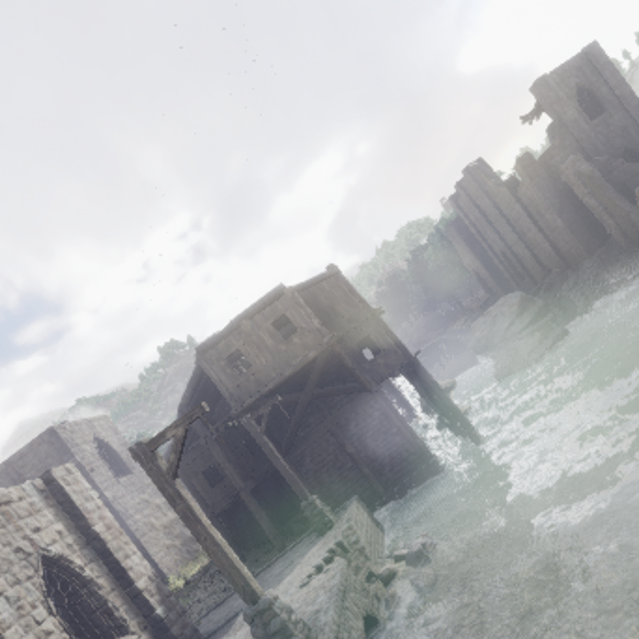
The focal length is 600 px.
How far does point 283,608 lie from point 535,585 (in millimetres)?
4772

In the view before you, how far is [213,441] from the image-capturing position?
89.4 ft

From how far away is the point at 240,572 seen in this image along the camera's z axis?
433 inches

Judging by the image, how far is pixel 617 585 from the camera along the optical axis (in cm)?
904

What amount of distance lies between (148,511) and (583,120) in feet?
131

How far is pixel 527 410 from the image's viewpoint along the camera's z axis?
2471 centimetres

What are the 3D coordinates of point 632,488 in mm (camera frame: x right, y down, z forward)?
(6670, 3597, 11688)

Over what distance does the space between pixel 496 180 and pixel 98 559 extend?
1691 inches

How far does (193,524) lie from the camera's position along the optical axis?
36.7ft

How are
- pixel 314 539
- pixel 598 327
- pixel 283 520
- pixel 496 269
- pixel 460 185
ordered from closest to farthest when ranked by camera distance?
1. pixel 314 539
2. pixel 598 327
3. pixel 283 520
4. pixel 460 185
5. pixel 496 269

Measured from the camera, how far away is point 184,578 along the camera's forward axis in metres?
30.9

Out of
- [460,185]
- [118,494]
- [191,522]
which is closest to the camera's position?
[191,522]

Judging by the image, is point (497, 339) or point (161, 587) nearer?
point (161, 587)

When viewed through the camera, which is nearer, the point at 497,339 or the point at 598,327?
the point at 598,327

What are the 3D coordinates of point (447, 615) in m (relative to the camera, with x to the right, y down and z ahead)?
(2.74, 6.25, 12.16)

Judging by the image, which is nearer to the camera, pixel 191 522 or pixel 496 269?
pixel 191 522

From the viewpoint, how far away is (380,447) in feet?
86.3

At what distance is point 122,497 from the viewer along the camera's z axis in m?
36.0

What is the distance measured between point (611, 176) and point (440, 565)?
32.0m

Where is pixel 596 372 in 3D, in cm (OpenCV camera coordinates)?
(1116, 212, 2238)

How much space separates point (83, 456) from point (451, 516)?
24363 mm

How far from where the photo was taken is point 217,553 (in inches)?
436

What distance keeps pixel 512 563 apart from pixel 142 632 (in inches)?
416
